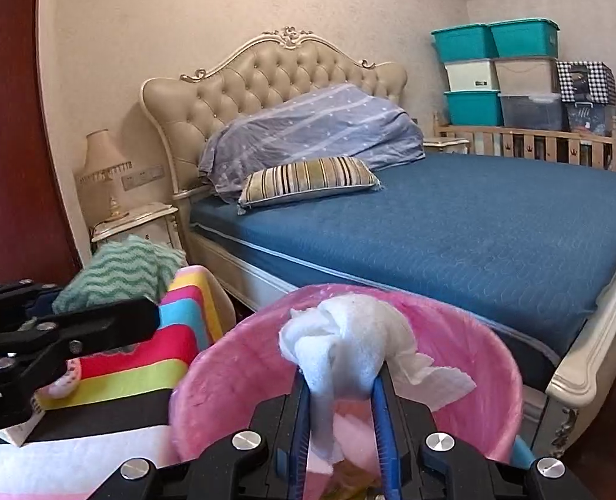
Prompt: Depth of point x=212, y=1 from the viewer? Tell me briefly.
Response: 1.95 m or so.

Prompt: Checking: how far is point x=135, y=211 from point x=212, y=1? Tell me briefly.
Response: 1.47 m or so.

Prompt: Does point x=135, y=211 lie farther from the camera than point x=301, y=2?
Response: nope

Prompt: Compute the depth of point x=413, y=51 in camera coordinates. Answer in a sentence.
Response: The depth is 2.94 m.

Prompt: What is the Euclidean distance between point x=301, y=2 and point x=565, y=417? Tell me briefly.
Response: Straight line: 2.88 m.

